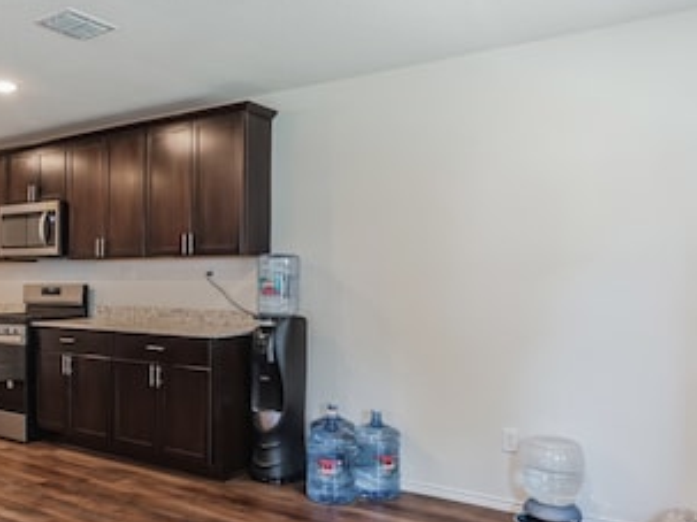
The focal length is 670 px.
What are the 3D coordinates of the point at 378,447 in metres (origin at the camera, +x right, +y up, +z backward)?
(0.15, -1.08, -3.96)

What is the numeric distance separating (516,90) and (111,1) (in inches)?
84.5

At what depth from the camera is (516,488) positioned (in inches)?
149

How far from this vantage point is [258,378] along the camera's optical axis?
13.3ft

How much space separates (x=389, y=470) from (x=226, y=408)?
102 cm

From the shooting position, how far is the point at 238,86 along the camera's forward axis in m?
4.22

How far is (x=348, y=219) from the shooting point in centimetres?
423

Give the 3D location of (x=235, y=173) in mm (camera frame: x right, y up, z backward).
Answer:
(-730, 554, -4208)

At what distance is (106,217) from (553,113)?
2989mm

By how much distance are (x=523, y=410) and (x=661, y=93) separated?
1675 mm

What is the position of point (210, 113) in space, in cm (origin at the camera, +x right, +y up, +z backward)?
(-91, 96, -428)

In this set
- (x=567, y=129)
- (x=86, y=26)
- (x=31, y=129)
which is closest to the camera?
(x=86, y=26)

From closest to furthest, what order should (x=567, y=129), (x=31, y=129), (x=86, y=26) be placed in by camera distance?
1. (x=86, y=26)
2. (x=567, y=129)
3. (x=31, y=129)

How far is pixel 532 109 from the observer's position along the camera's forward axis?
12.4 feet

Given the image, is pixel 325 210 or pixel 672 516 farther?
pixel 325 210

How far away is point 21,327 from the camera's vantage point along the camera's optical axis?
4659mm

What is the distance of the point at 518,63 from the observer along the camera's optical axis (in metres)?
3.80

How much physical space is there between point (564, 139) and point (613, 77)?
35 centimetres

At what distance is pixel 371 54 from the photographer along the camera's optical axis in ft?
12.4

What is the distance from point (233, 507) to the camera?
140 inches

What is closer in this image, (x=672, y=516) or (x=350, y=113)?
(x=672, y=516)

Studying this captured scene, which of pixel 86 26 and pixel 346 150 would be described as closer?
pixel 86 26

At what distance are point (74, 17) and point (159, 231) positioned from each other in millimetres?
1810
